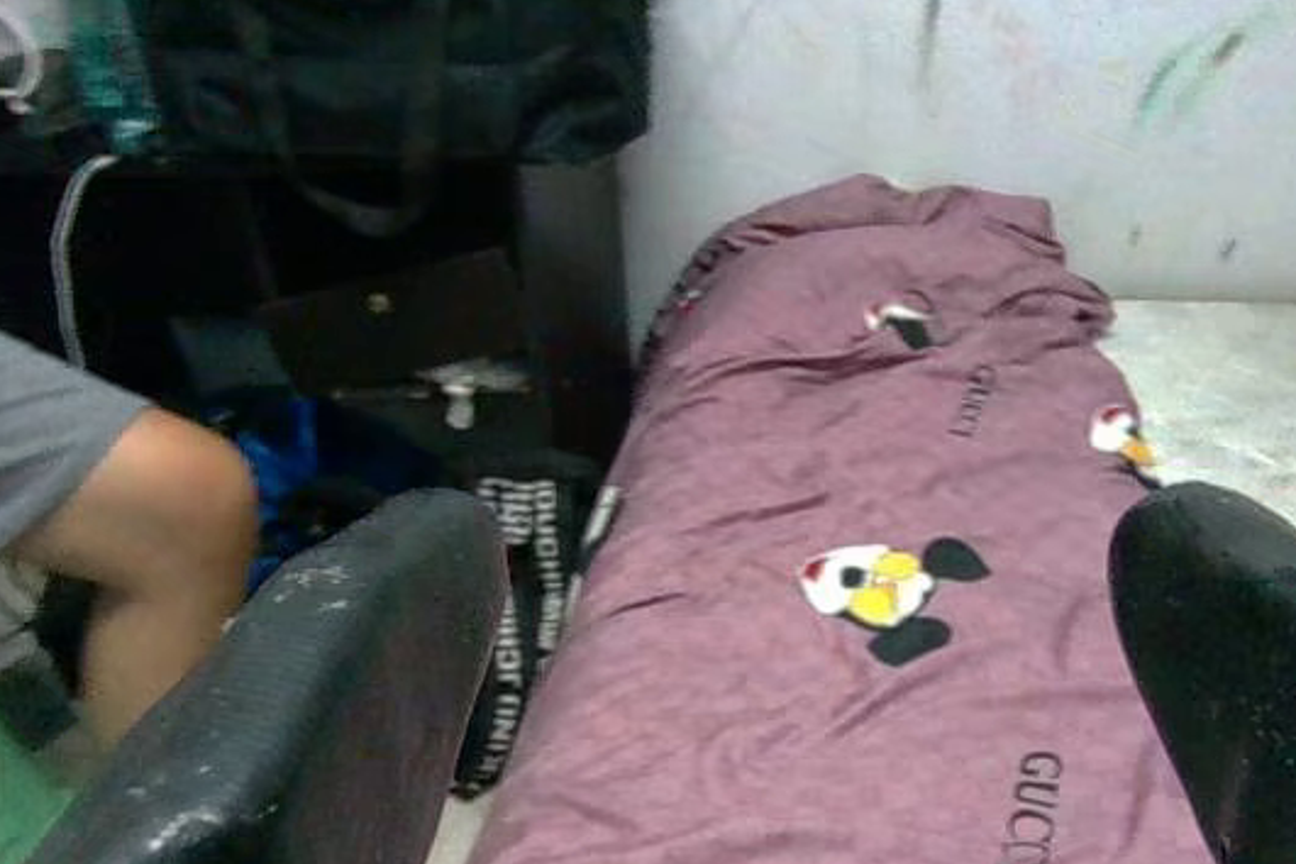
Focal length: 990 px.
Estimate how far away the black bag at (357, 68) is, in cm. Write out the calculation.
True span ≈ 44.2 cm
Endpoints: (152, 68), (645, 68)
Span in the image = 645 - 152 = 493 px
Distance = focal length * true span / span in the image = 990 * 44.2 / 493 = 88.8 cm
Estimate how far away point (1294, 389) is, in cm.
101.9
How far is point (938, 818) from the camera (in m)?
0.52
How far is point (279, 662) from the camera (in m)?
0.07
